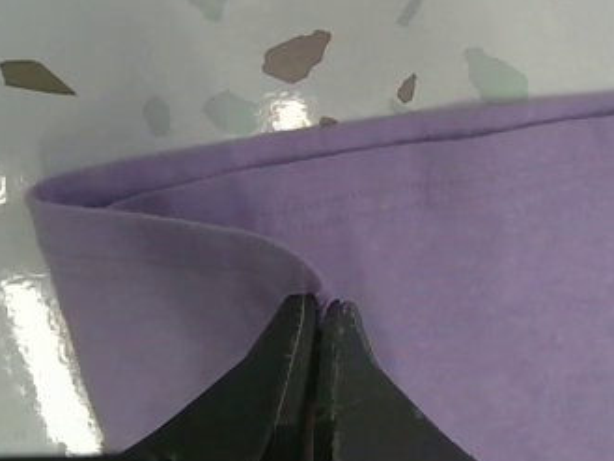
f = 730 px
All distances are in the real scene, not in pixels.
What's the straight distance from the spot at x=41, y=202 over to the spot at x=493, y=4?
5.5 inches
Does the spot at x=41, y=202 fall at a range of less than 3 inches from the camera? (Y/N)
N
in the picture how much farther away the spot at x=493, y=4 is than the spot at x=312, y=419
4.6 inches
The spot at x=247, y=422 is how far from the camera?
3.4 inches
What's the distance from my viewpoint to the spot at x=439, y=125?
8.5 inches
